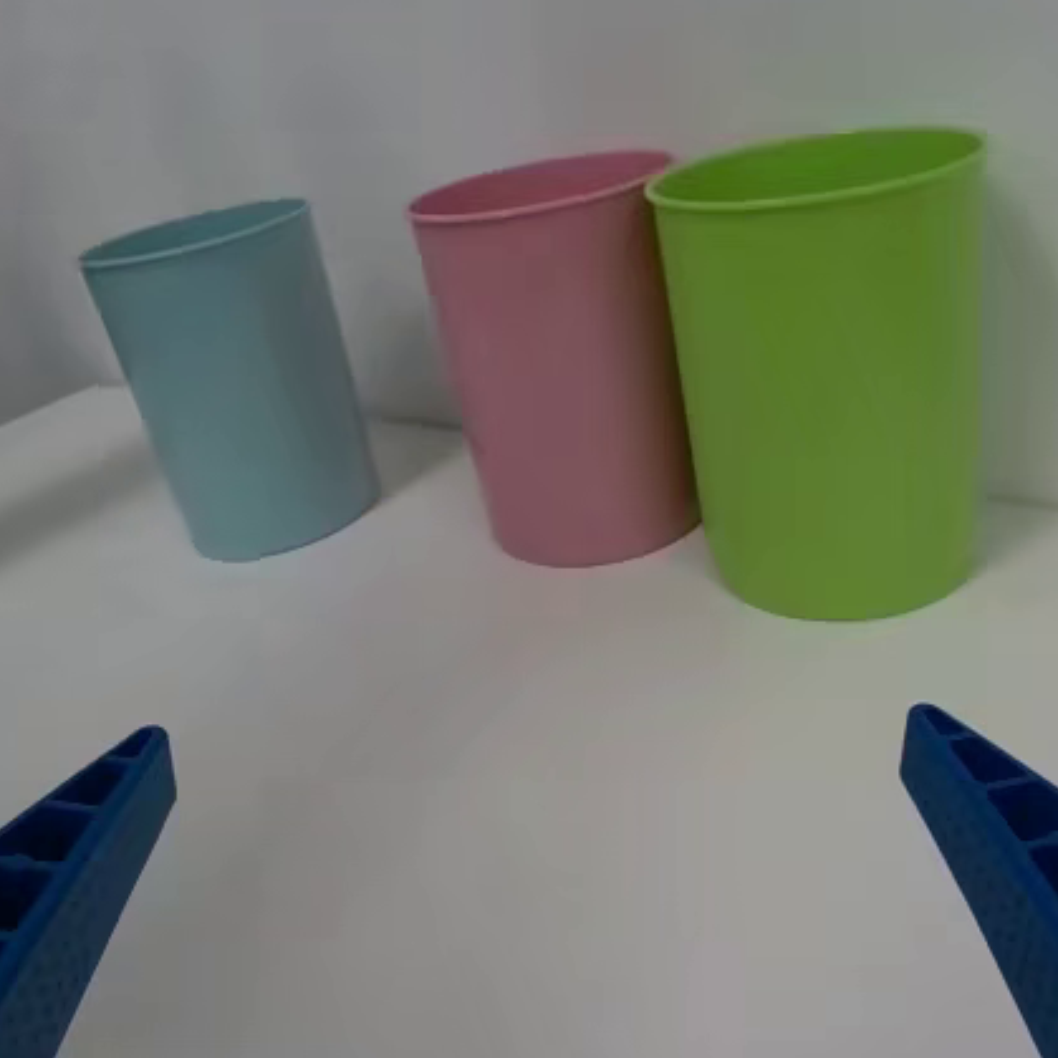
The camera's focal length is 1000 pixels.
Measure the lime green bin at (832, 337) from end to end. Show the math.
Actual size ~ 25.3 cm
Edges: (815, 137), (815, 617)
Size in pixels = 617 - 137 = 480 px
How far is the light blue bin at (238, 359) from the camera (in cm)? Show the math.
Actual size ~ 13.7 cm
Edges: (140, 408), (343, 357)
Size in pixels = sqrt((343 - 140)**2 + (408 - 357)**2) = 209 px
Depth = focal length * actual size / size in pixels = 1000 * 13.7 / 209 = 65.6 cm
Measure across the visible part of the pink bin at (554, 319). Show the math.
Actual size ~ 25.3 cm
Edges: (537, 161), (569, 564)
Size in pixels = sqrt((569 - 537)**2 + (564 - 161)**2) = 404 px
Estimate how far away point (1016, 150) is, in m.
0.476
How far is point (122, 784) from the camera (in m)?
0.137
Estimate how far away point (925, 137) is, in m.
0.485
